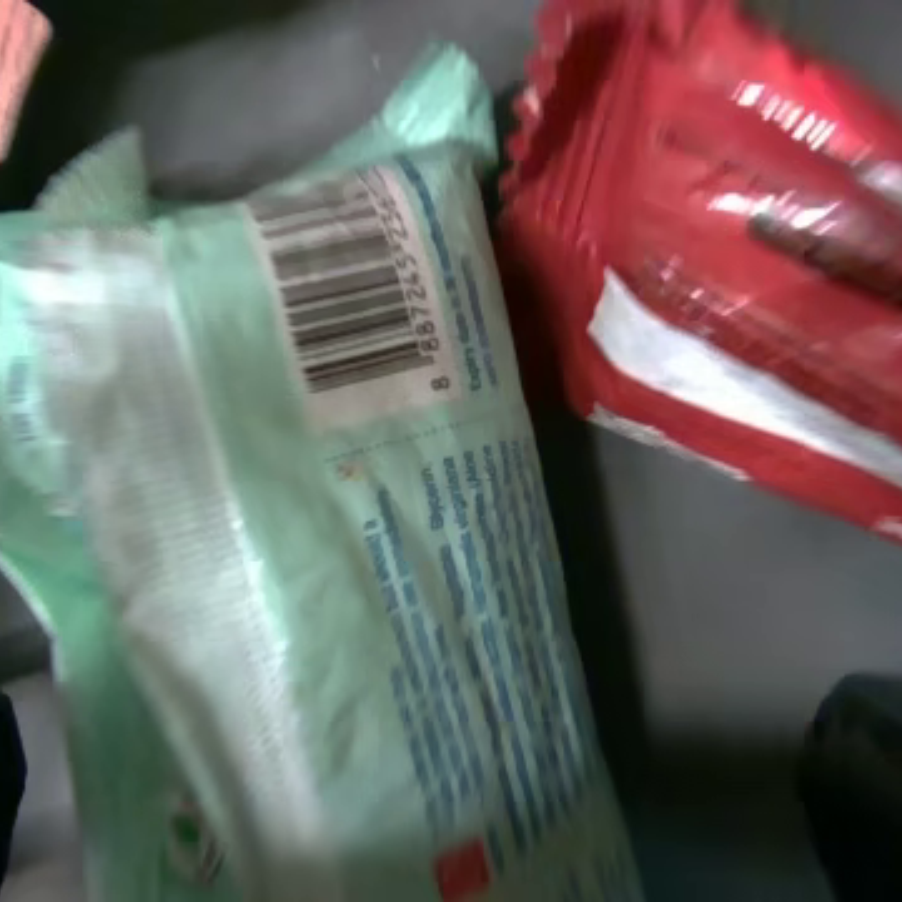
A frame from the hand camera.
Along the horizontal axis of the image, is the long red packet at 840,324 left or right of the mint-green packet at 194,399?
right
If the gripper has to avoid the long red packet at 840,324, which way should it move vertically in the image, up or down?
down
